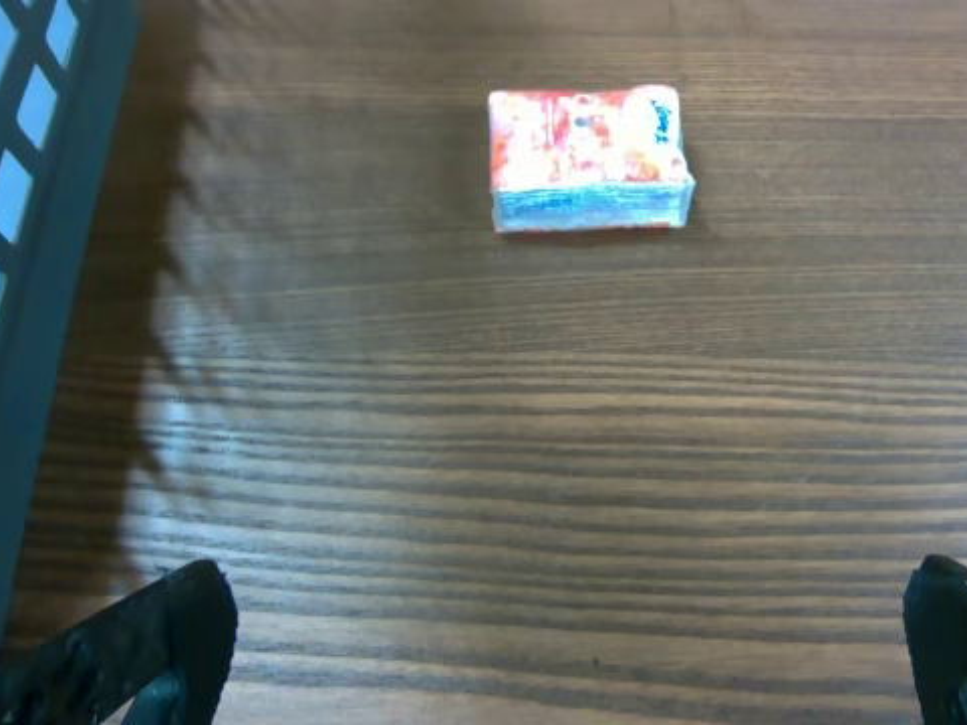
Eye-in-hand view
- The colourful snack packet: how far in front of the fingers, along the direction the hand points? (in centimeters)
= 17.8
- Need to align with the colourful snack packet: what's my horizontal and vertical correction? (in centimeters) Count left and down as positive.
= (-0.4, -3.8)
